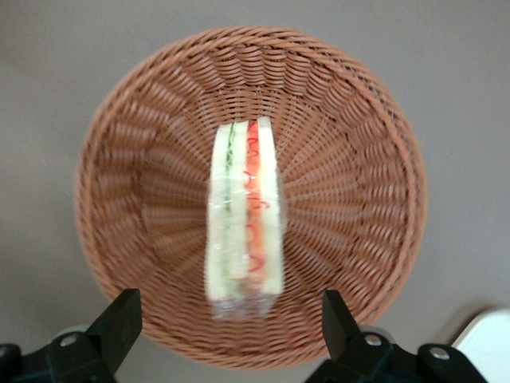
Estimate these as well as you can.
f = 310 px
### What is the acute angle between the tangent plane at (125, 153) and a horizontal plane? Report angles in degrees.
58

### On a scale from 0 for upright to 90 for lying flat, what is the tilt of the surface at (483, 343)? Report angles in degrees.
90

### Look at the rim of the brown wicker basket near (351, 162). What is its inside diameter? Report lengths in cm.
27

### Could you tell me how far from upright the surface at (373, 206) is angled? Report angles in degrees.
31

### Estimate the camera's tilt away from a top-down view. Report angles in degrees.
9

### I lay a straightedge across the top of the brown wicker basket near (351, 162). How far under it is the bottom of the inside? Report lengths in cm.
5

